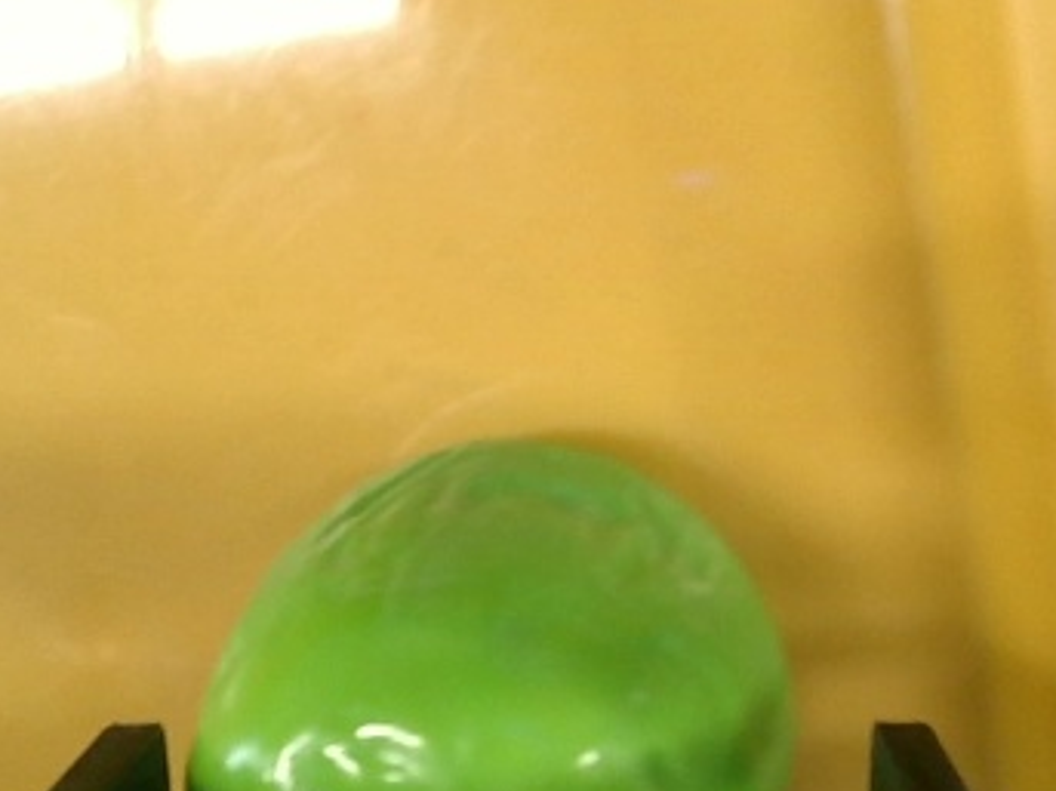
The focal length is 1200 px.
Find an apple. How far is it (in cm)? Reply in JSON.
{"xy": [491, 755], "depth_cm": 11.9}
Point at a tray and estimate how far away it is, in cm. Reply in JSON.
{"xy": [503, 158], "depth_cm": 17.7}
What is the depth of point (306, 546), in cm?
14.3
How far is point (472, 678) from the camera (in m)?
0.122
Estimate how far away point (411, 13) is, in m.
0.175
